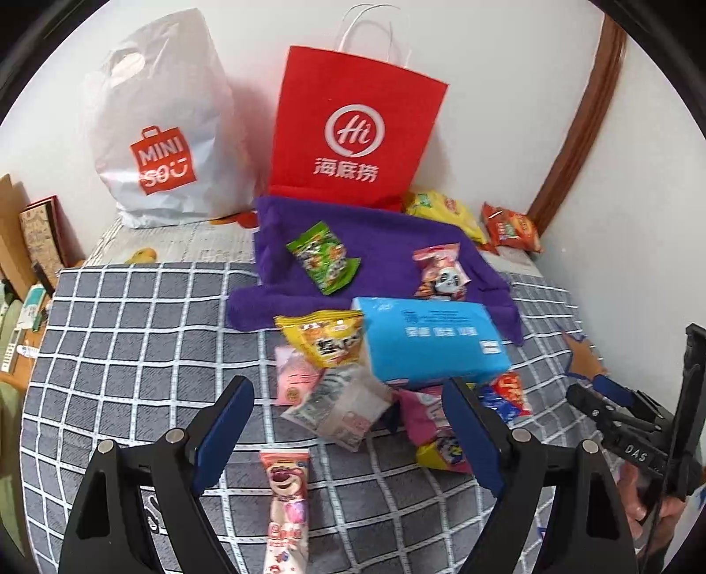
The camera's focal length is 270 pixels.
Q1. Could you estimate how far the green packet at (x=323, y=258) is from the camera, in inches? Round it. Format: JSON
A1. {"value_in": 12}

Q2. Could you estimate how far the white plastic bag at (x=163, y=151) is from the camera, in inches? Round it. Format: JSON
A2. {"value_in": 10}

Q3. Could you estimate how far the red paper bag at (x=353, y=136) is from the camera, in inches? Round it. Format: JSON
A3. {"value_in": 13}

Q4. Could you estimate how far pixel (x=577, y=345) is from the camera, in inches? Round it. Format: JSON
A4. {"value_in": 15}

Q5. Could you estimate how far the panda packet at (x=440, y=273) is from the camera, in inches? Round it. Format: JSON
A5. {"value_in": 13}

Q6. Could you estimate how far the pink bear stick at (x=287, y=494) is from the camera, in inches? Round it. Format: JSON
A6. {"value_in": 6}

